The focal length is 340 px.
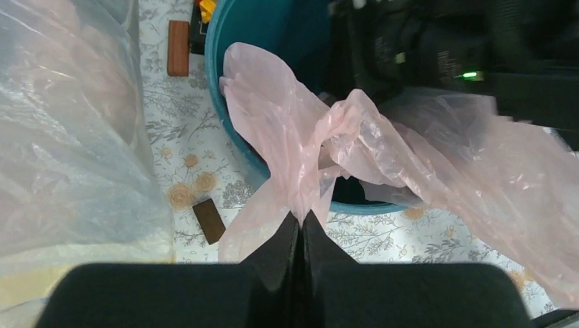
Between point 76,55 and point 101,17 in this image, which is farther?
point 101,17

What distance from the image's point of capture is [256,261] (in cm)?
8.8

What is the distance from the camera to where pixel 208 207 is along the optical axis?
0.486m

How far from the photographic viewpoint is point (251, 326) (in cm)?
3.9

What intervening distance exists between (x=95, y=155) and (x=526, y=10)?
0.328 metres

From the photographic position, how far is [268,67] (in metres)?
0.187

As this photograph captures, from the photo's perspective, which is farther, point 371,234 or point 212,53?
point 371,234

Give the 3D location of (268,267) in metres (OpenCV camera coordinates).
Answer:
(-0.005, 0.026, 0.083)

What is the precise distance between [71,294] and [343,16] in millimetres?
266

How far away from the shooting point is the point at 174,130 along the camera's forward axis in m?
0.515

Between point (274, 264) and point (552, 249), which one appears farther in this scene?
point (552, 249)

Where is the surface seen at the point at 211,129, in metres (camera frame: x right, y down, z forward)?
(-0.118, -0.053, 0.524)

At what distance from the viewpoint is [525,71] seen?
0.163 meters

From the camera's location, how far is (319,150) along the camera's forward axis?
164mm

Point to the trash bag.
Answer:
[459,165]

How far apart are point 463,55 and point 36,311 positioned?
54.0 centimetres

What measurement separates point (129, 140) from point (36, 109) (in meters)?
0.079

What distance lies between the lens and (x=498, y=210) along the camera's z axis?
220mm
